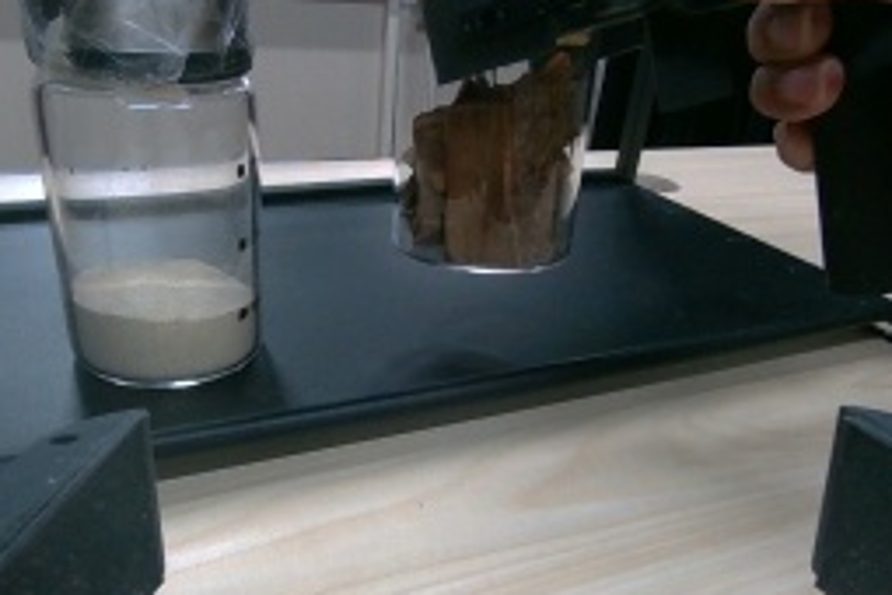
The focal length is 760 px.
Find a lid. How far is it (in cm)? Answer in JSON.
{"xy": [131, 22], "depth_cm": 17.3}
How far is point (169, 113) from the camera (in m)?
0.18
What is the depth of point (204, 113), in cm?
19.1
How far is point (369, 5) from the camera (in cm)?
153.5
